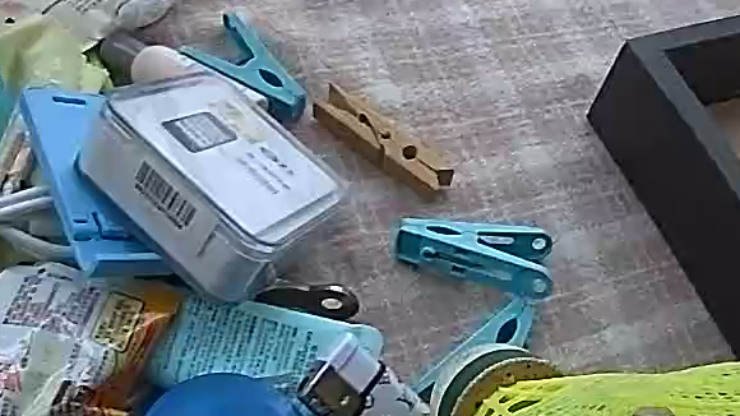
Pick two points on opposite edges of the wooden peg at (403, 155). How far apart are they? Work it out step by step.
Actual size ~ 5.7 cm
Opposite edges: (320, 98), (450, 187)
Size in the image = sqrt((450 - 320)**2 + (187 - 98)**2) = 158 px
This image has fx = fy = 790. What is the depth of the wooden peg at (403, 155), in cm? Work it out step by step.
Distance = focal length * actual size / size in the image = 790 * 5.7 / 158 = 28.5 cm
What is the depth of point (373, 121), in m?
0.277
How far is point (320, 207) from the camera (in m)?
0.234
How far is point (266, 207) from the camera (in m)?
0.211
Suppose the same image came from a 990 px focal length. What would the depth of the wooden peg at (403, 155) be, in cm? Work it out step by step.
Distance = focal length * actual size / size in the image = 990 * 5.7 / 158 = 35.7 cm
